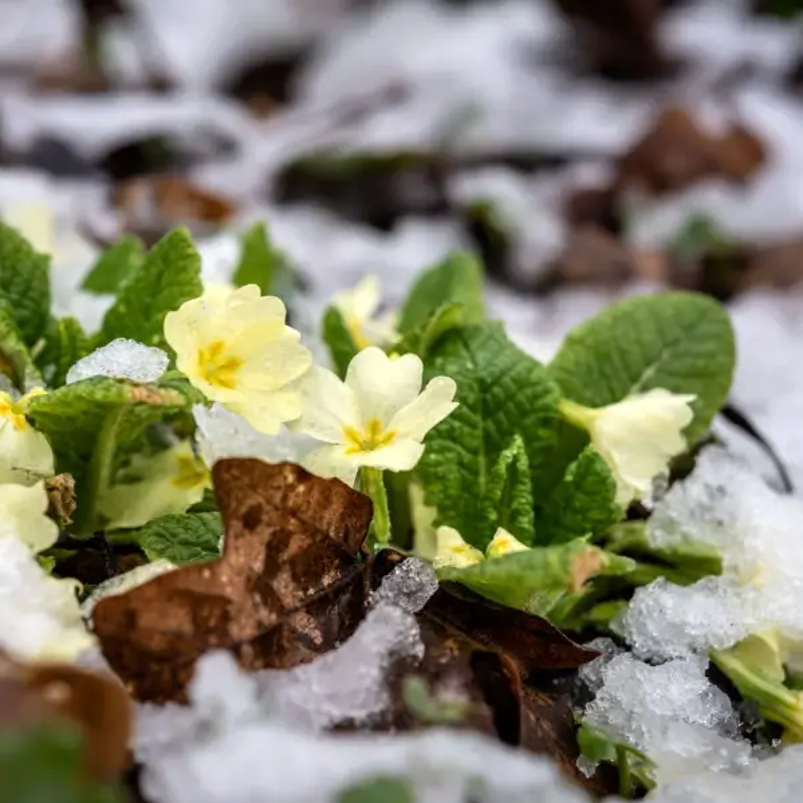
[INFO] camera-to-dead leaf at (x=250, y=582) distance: 32.5 cm
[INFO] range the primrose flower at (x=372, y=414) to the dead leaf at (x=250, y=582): 4.6 cm
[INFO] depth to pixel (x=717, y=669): 36.0 cm
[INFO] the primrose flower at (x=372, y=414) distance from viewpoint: 35.2 cm
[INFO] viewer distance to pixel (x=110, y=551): 34.9 cm
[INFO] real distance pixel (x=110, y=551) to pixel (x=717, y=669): 12.0 cm
